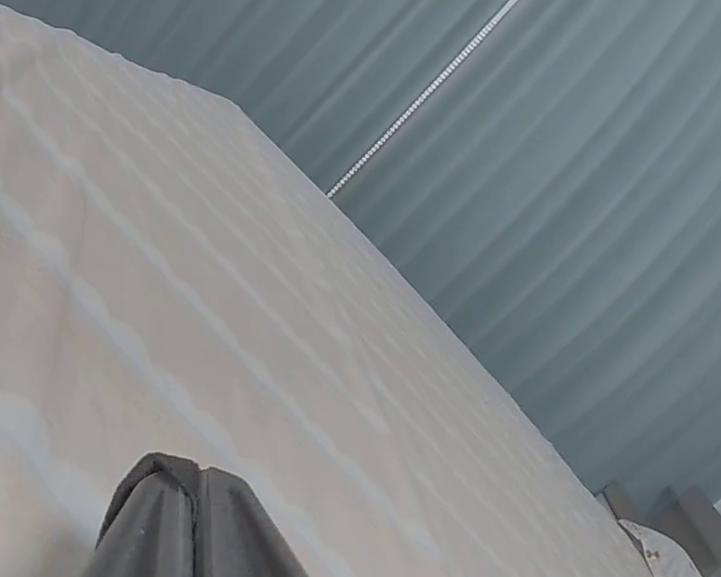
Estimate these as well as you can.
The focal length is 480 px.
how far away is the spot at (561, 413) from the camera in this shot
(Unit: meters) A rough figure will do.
1.5 metres.
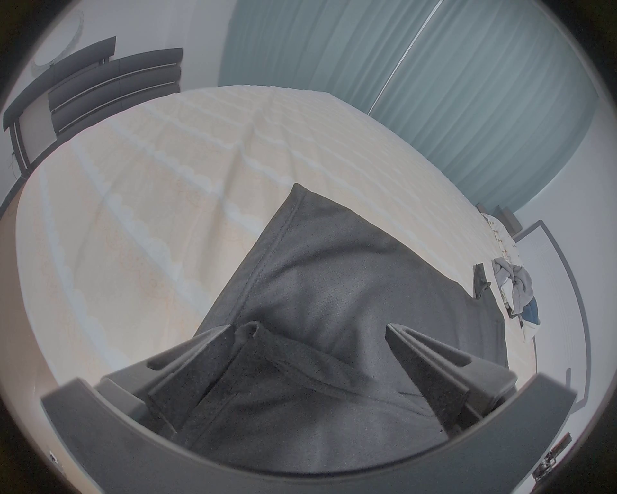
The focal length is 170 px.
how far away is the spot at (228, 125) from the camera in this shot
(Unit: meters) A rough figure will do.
0.2 metres.
